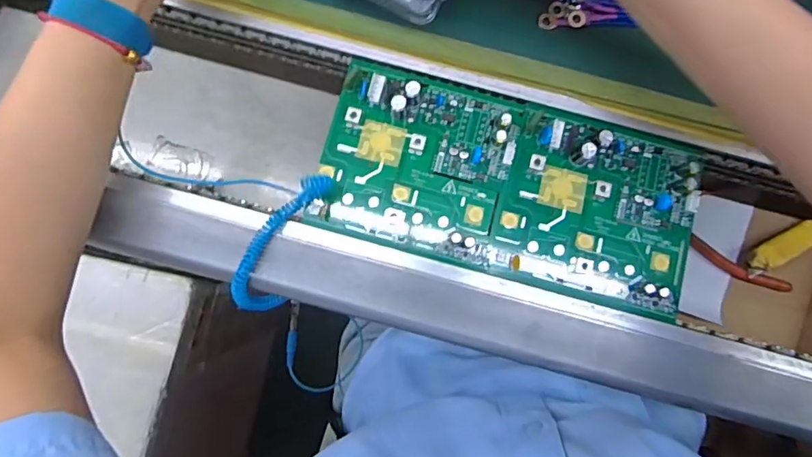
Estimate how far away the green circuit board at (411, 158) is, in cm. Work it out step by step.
Edges: (327, 134), (504, 183)
Real size: about 12.6 cm
Size in the image = sqrt((504 - 327)^2 + (183 - 134)^2) = 184 px
Focal length: about 500 px
Distance = focal length * real size / size in the image = 500 * 12.6 / 184 = 34.2 cm
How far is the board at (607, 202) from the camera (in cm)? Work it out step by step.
Edges: (499, 194), (689, 242)
Real size: about 13.3 cm
Size in the image = sqrt((689 - 499)^2 + (242 - 194)^2) = 196 px
Distance = focal length * real size / size in the image = 500 * 13.3 / 196 = 33.9 cm
